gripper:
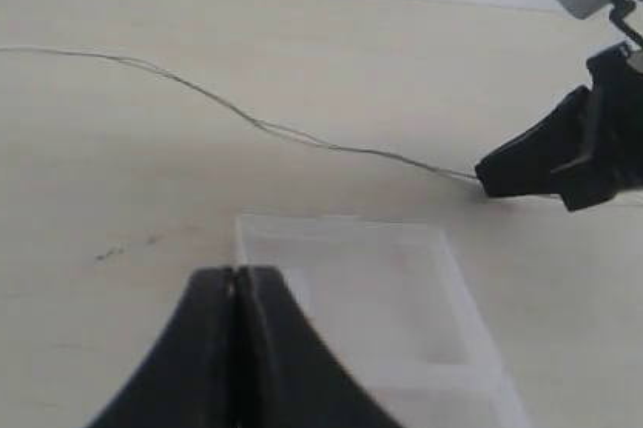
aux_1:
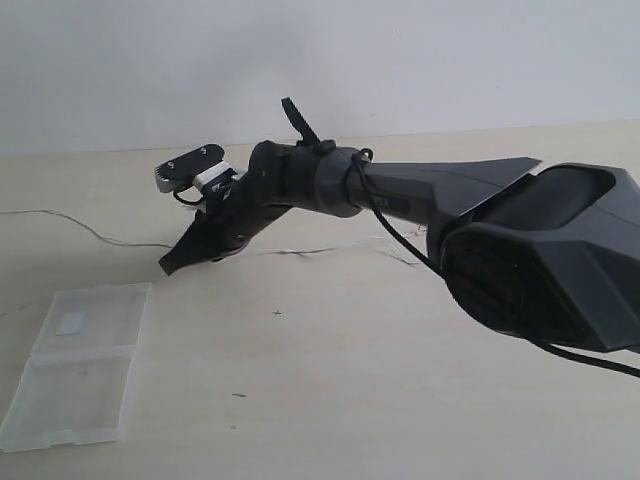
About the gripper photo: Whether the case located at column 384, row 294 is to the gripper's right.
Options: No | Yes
Yes
